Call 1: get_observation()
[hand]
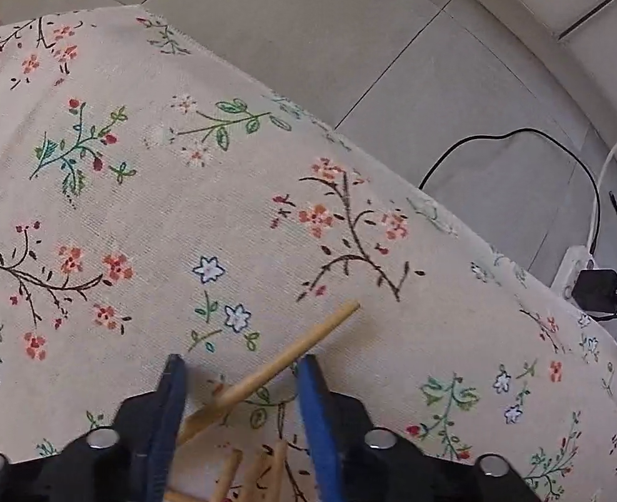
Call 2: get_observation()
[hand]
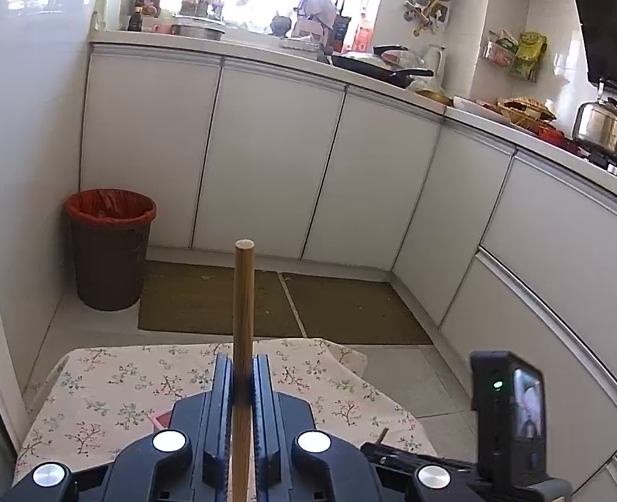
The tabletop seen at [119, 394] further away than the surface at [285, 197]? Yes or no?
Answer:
No
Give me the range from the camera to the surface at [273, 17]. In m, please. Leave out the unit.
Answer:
1.533
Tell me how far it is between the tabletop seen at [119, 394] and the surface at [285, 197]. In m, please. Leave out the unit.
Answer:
0.923
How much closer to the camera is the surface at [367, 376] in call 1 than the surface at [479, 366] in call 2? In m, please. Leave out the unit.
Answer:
0.087
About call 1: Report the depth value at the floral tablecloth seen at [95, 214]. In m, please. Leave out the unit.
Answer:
0.120
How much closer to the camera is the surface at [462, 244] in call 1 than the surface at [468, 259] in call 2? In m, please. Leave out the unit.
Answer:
1.014
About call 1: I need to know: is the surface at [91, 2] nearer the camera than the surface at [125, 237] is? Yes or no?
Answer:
No
